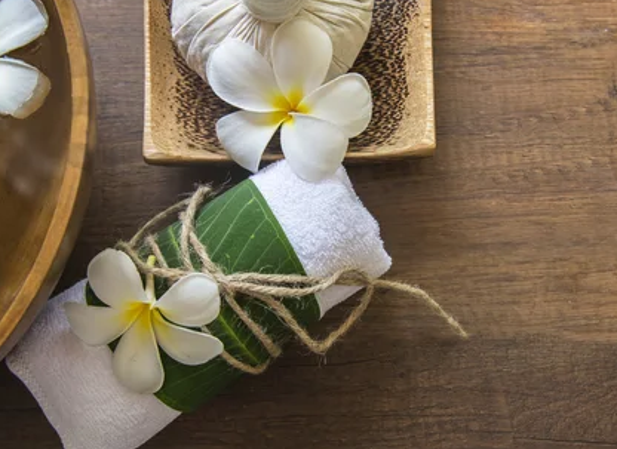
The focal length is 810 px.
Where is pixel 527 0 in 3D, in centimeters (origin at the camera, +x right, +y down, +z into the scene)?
(18, -18, 66)

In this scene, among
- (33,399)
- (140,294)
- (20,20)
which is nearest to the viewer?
(20,20)

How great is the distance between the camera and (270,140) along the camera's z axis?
590mm

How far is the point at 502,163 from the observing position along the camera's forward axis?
0.65 meters

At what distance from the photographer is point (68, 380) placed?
0.57 m

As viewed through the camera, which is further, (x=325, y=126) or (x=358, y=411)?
(x=358, y=411)

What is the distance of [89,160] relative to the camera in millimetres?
493

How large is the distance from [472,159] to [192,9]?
249mm

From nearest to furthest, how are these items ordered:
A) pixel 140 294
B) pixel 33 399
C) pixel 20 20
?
pixel 20 20 → pixel 140 294 → pixel 33 399

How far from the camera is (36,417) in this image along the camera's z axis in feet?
2.08

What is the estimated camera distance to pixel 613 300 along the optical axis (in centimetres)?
65

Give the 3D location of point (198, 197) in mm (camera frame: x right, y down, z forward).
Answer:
(-78, -19, 573)

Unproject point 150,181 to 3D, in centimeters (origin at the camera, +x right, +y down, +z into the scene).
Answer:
(-12, -3, 64)

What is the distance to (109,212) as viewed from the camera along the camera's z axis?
64cm

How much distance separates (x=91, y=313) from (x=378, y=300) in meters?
0.23

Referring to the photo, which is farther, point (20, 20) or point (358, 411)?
point (358, 411)

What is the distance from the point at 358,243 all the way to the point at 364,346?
0.40 ft

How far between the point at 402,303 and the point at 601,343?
0.16 metres

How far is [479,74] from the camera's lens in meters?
0.65

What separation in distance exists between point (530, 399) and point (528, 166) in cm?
18

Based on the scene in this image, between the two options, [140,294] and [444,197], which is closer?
[140,294]

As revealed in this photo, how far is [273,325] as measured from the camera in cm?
57

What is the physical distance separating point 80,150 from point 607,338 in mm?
430
